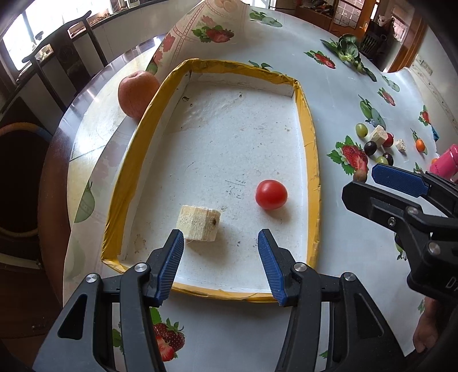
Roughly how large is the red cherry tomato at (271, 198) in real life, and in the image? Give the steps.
True span ≈ 3.0 cm
Opposite edges: (271, 179), (271, 209)
Apparent span = 209 − 179 = 30 px
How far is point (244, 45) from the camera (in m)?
0.279
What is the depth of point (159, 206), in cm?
18.3
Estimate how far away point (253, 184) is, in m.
0.195
